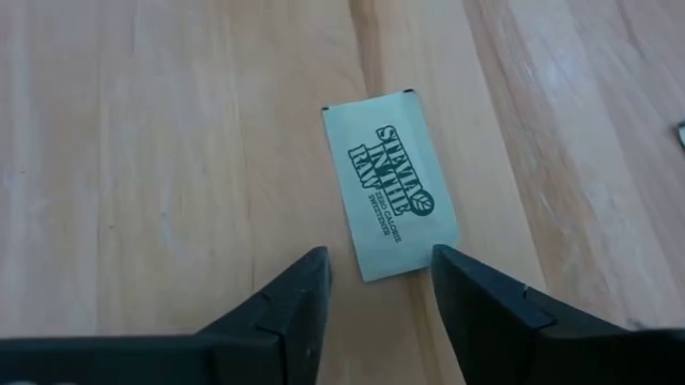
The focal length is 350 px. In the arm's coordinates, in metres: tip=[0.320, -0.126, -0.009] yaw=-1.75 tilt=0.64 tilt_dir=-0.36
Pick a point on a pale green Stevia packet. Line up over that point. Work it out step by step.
Pale green Stevia packet: pixel (390, 198)
Spot straight below the gripper: (377, 256)
Error right in the picture ≈ 0.005 m
Error up in the picture ≈ 0.019 m
Picture right, in the arm's axes = (cos(yaw), sin(yaw)) = (cos(-1.75), sin(-1.75)) = (-0.178, -0.984)
Picture up, in the arm's axes = (-sin(yaw), cos(yaw)) = (0.984, -0.178)
Move = error right × picture right + error up × picture up = 0.005 × (-0.178, -0.984) + 0.019 × (0.984, -0.178) = (0.018, -0.008) m
Target = tip + move = (0.320, -0.126) + (0.018, -0.008) = (0.338, -0.134) m
Length of the move = √(0.018² + (-0.008)²) = 0.01970 m
Lined up before moving (within 0.02 m)? 0.01970 < 0.02, so yes
